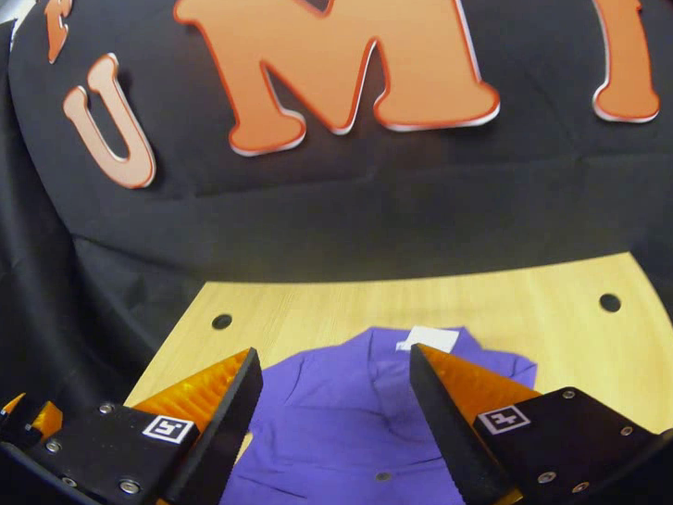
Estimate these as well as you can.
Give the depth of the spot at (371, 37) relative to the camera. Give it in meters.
~0.236 m
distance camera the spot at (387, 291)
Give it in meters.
~0.640 m
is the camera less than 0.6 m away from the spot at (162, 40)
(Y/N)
Y
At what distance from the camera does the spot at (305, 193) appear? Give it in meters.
~0.451 m
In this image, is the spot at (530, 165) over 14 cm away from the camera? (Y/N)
Y
